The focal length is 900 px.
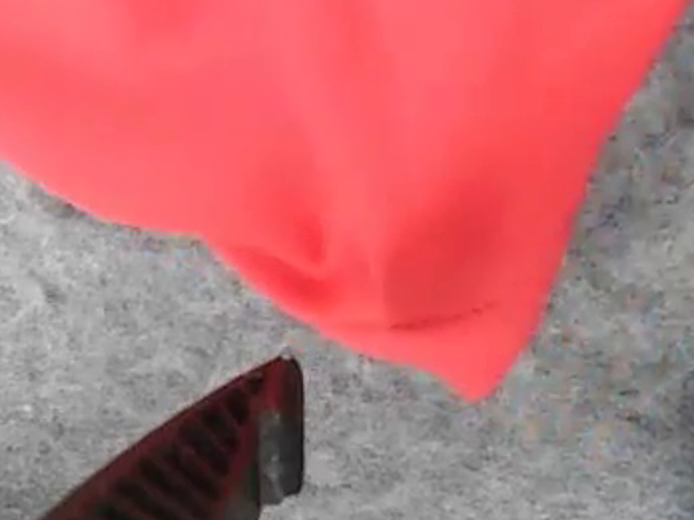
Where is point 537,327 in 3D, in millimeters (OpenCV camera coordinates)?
(39, 14, 181)

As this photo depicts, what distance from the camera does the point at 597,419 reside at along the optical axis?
19.2cm

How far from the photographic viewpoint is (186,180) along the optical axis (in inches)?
6.23

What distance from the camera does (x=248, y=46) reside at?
0.479 ft

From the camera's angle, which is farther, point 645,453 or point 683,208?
point 645,453

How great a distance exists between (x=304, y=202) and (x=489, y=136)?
0.119ft

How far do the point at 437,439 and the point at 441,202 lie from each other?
72 millimetres

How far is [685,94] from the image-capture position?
0.151 meters

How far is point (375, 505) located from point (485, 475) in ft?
0.094

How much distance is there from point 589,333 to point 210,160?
83 millimetres

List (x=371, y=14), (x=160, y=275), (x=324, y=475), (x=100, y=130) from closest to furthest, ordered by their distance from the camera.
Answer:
(x=371, y=14) → (x=100, y=130) → (x=160, y=275) → (x=324, y=475)

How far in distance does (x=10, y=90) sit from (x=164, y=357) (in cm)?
7.0

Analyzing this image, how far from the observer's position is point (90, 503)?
0.094 metres

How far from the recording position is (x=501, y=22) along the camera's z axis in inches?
5.24

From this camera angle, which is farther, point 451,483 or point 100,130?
point 451,483

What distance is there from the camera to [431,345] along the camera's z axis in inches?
6.62

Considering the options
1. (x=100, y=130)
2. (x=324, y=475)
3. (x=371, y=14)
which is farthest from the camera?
(x=324, y=475)

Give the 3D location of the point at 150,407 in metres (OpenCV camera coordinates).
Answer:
(-0.045, 0.034, 0.209)

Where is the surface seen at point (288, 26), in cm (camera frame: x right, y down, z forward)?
(-0.9, -3.6, 13.9)

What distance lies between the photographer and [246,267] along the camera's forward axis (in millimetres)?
171

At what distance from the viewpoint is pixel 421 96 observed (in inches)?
5.55

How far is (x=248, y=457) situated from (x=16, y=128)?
83 millimetres

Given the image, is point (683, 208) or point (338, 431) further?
point (338, 431)
